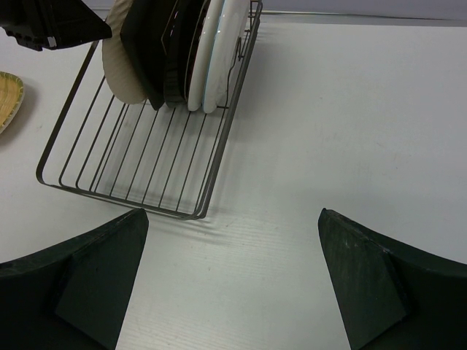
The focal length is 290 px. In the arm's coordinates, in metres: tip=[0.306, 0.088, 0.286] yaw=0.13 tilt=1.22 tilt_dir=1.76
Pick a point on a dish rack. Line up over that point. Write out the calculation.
Dish rack: pixel (135, 156)
Where the gripper would land: (266, 258)
Error right in the image ~ -0.223 m
Error up in the image ~ 0.174 m
Image right, in the arm's axes = (cos(yaw), sin(yaw)) = (cos(0.13), sin(0.13)) = (0.992, 0.130)
Image up, in the arm's axes = (-sin(yaw), cos(yaw)) = (-0.130, 0.992)
Move = error right * image right + error up * image up = -0.223 * (0.992, 0.130) + 0.174 * (-0.130, 0.992) = (-0.244, 0.144) m
Target = tip + move = (0.306, 0.088) + (-0.244, 0.144) = (0.062, 0.232) m
Length of the move = sqrt((-0.244)**2 + 0.144**2) = 0.283 m
Lined up to begin with (within 0.02 m)? 0.283 >= 0.02, so no
